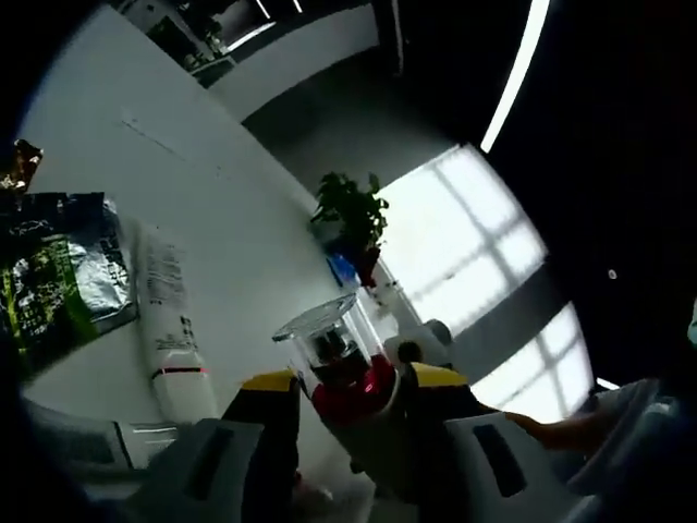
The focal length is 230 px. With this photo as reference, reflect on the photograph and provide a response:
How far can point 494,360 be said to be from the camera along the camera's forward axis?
80.49 inches

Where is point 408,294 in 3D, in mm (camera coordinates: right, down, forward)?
(584, 350, 2369)

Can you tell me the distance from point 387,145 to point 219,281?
2750 mm

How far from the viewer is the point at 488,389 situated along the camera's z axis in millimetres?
2009

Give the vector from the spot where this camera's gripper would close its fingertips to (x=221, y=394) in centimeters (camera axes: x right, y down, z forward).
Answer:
(-10.7, 6.1, 2.1)

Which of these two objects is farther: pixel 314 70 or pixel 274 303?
pixel 314 70

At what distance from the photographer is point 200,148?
0.349 meters

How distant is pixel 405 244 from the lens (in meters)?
2.434

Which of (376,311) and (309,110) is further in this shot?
(309,110)

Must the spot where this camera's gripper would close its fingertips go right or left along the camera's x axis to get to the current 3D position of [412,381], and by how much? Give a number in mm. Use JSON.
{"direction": "right", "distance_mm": 30}

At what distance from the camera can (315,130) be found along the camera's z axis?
2.661 metres

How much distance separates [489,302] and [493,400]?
3.983 ft

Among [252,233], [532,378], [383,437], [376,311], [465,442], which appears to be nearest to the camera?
[465,442]

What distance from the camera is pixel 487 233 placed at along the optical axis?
7.465 feet

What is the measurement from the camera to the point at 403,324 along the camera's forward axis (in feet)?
7.485

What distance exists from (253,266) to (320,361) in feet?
0.931

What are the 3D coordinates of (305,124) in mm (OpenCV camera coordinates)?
(-651, -1849, 2683)

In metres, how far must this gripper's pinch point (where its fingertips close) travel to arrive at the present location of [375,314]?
0.991

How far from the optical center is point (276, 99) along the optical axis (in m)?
2.658

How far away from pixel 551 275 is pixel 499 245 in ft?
2.800

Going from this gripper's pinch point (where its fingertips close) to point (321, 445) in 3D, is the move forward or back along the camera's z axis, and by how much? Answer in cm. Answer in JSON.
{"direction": "forward", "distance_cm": 7.7}

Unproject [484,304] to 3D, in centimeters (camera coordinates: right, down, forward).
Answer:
(141.7, 46.7, 218.8)

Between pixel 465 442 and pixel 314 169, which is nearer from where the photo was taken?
pixel 465 442

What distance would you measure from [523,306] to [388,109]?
9.731 feet

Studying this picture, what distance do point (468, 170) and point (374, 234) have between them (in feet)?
7.215

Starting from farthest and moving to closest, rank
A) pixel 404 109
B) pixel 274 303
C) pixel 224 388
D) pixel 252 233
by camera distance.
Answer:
pixel 404 109, pixel 252 233, pixel 274 303, pixel 224 388

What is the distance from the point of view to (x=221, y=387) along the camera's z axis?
151 millimetres
